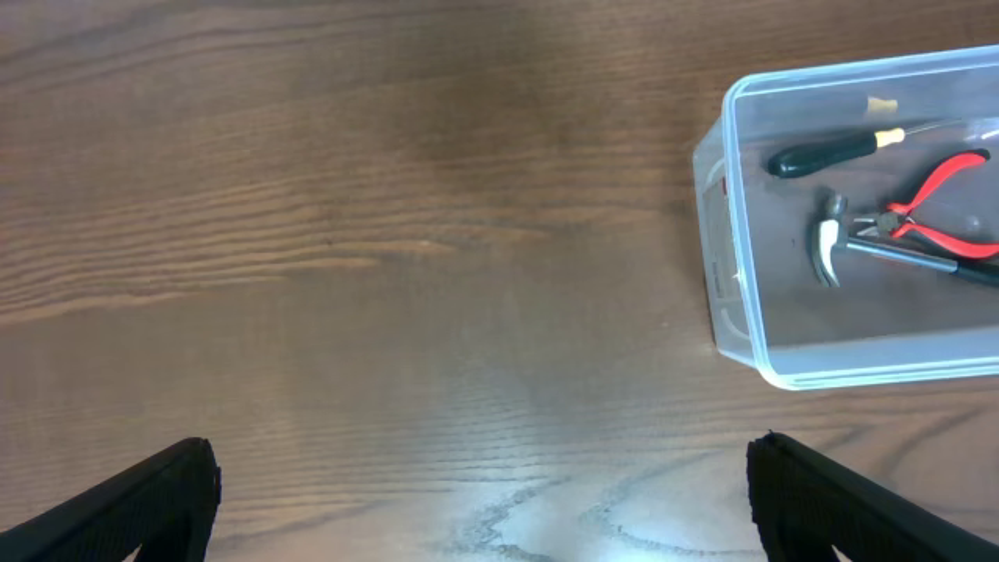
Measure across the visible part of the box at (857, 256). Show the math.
Actual size ≈ 18.6 cm
Edge pixels: (842, 65), (868, 382)
Apparent size = √((868 - 842)² + (382 - 65)²) = 318 px
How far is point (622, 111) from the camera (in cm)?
40.1
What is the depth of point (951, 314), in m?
0.378
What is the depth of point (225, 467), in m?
0.089
